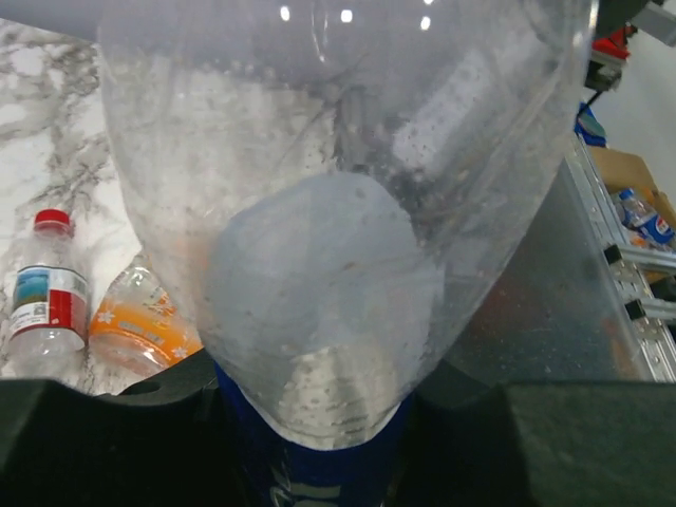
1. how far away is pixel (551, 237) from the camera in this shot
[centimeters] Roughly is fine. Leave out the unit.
74
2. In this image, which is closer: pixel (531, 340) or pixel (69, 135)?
pixel (69, 135)
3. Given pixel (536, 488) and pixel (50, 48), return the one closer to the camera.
pixel (536, 488)
